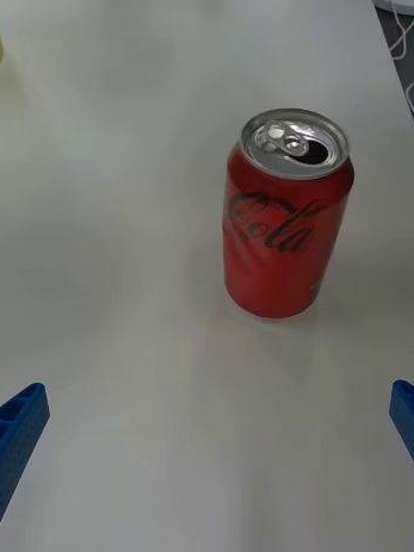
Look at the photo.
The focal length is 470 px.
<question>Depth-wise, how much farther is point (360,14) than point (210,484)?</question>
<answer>~12.9 inches</answer>
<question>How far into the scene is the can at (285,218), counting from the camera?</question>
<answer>~9.0 inches</answer>
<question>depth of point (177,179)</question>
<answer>~15.5 inches</answer>
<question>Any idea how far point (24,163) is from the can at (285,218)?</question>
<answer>~10.8 inches</answer>
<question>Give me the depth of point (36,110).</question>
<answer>~18.0 inches</answer>
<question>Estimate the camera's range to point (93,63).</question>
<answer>~20.0 inches</answer>
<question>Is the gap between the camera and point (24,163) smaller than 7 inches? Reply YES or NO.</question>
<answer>NO</answer>
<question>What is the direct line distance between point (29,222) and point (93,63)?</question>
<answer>~9.4 inches</answer>
